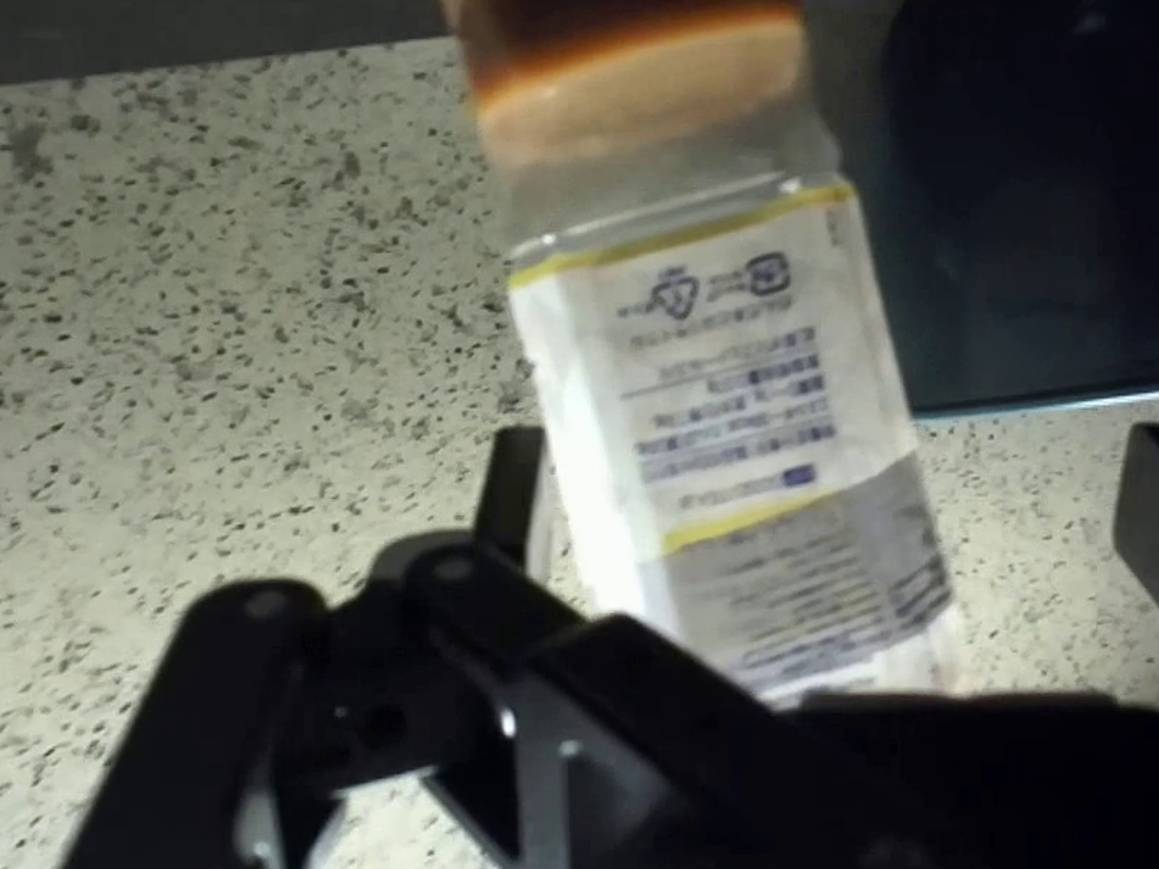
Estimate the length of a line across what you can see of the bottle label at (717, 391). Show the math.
Actual size ≈ 6.1 cm
Edges: (679, 233), (790, 685)
Size in pixels = √((790 − 679)² + (685 − 233)²) = 465 px
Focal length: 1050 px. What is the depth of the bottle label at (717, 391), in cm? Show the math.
Depth = focal length × actual size / size in pixels = 1050 × 6.1 / 465 = 13.8 cm
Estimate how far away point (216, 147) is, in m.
0.331
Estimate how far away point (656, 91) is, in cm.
14.3
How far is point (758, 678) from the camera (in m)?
0.137
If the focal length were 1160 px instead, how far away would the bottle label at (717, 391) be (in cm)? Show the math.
Depth = focal length × actual size / size in pixels = 1160 × 6.1 / 465 = 15.2 cm
